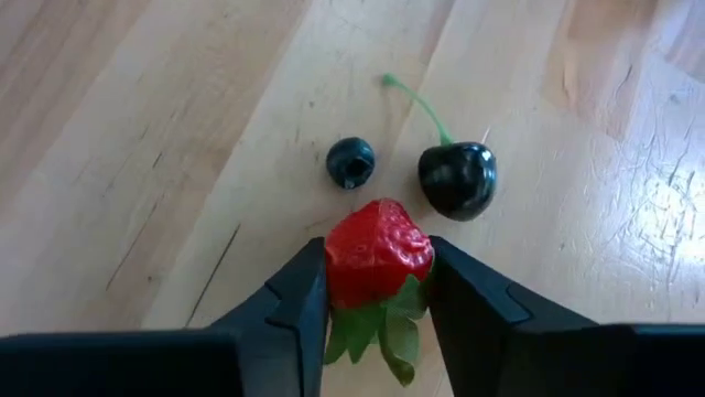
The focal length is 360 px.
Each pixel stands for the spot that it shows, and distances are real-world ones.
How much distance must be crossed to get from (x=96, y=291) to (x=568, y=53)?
174mm

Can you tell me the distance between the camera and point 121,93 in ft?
0.32

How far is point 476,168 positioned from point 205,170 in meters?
0.07

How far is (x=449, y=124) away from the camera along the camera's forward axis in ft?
0.39

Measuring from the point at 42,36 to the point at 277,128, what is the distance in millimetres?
65

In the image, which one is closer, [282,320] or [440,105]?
[282,320]

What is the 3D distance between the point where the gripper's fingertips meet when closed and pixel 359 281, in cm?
2.3

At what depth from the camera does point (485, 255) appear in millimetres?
117

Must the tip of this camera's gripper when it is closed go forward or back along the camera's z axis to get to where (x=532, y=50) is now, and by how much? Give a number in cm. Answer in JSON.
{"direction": "forward", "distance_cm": 2.3}

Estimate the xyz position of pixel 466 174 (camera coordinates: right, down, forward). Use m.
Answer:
(0.032, -0.006, 0.098)

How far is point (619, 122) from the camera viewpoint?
5.42 inches

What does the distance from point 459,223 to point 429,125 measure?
3.4cm

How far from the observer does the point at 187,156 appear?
99 millimetres

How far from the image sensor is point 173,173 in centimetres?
9.8

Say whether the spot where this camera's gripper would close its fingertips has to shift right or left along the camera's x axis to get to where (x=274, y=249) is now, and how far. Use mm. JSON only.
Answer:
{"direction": "left", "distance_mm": 32}

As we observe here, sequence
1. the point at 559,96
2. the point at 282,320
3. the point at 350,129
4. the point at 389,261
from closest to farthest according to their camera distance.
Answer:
the point at 282,320
the point at 389,261
the point at 350,129
the point at 559,96

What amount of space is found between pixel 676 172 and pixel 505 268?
8.9 cm

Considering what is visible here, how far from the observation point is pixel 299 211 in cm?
10.5

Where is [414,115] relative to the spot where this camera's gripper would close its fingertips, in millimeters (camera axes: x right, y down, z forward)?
(10, -45, 8)

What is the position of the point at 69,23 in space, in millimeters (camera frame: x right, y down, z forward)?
(-76, -47, 97)

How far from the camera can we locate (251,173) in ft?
0.34

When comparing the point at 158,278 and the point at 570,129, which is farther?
the point at 570,129

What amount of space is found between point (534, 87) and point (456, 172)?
2.39 inches

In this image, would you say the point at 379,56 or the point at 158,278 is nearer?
the point at 158,278

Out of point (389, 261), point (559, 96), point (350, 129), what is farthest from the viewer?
point (559, 96)

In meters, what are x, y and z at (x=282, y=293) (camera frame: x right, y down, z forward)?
(-0.014, 0.019, 0.071)

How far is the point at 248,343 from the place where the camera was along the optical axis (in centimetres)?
4.2
